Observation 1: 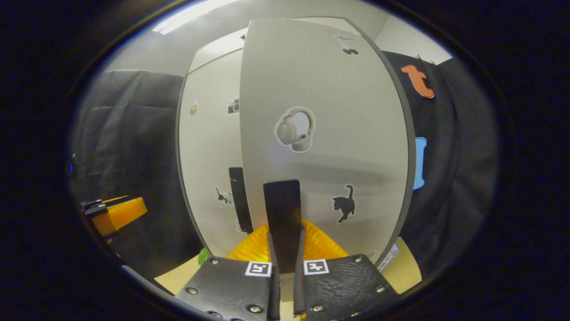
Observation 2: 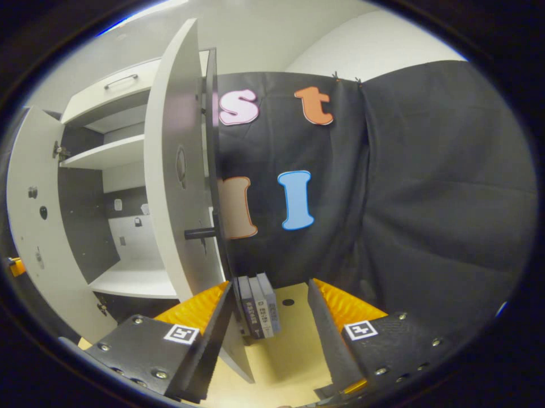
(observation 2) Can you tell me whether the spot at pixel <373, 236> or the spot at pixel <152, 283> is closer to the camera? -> the spot at pixel <152, 283>
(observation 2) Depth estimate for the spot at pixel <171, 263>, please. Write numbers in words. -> ninety-four millimetres
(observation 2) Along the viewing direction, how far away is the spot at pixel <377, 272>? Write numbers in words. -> five hundred nineteen millimetres
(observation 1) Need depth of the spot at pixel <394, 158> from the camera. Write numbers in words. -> one hundred twenty-two millimetres
